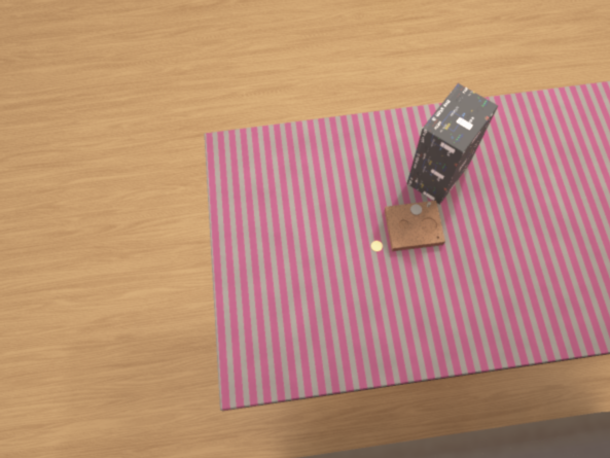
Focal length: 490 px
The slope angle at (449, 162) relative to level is 90 degrees.
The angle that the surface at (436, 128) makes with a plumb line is 89 degrees.
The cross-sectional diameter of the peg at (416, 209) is 2 cm.
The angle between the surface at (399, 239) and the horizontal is 0 degrees.
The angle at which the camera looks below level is 67 degrees.
